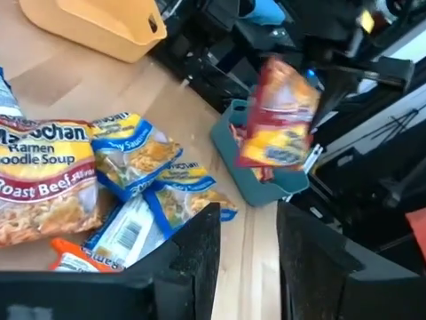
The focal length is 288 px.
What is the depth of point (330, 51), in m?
0.317
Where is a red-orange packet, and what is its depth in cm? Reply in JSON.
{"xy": [279, 112], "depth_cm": 31.0}
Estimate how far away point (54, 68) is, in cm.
38.4
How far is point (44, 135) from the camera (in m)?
0.255
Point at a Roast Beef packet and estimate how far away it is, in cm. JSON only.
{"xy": [14, 178], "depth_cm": 22.9}
